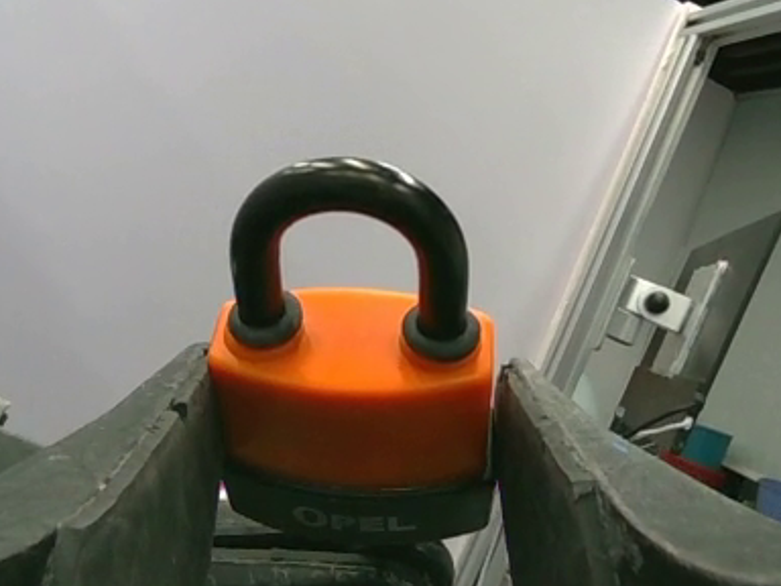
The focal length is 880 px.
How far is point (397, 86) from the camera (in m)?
0.813
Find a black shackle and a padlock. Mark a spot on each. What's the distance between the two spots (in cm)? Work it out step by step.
Black shackle: at (342, 184), depth ≈ 10.8 cm
Padlock: at (348, 367), depth ≈ 12.3 cm
Difference across the image ≈ 2.4 cm
Depth difference = 12.3 − 10.8 = 1.5 cm
Distance = √(difference across the image² + depth difference²) = √(2.4² + 1.5²) = 2.8 cm
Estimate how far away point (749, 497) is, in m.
3.008
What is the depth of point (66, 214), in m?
0.746
